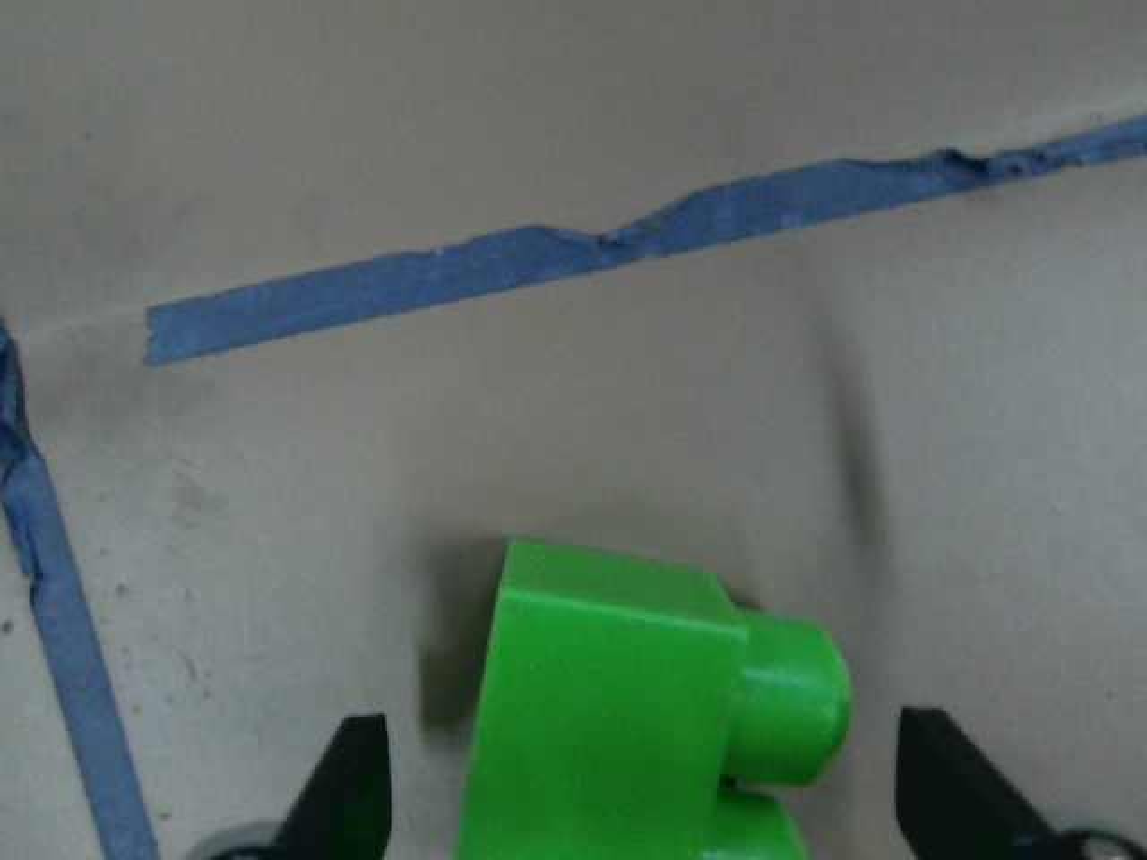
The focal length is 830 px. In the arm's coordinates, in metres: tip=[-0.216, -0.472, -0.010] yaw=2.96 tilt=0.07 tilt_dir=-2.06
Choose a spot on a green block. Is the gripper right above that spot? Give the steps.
Green block: at (628, 719)
Spot straight below the gripper: (638, 730)
Offset right in the picture ≈ -0.004 m
Offset up in the picture ≈ 0.018 m
Picture right, in the arm's axes = (cos(yaw), sin(yaw)) = (cos(2.96), sin(2.96)) = (-0.984, 0.181)
Picture up, in the arm's axes = (-sin(yaw), cos(yaw)) = (-0.181, -0.984)
Move = offset right × picture right + offset up × picture up = -0.004 × (-0.984, 0.181) + 0.018 × (-0.181, -0.984) = (0.001, -0.018) m
New position = tip + move = (-0.216, -0.472) + (0.001, -0.018) = (-0.215, -0.490) m
Distance to move = √(0.001² + (-0.018)²) = 0.018 m
Lined up (within 0.02 m)? 0.018 < 0.02, so yes
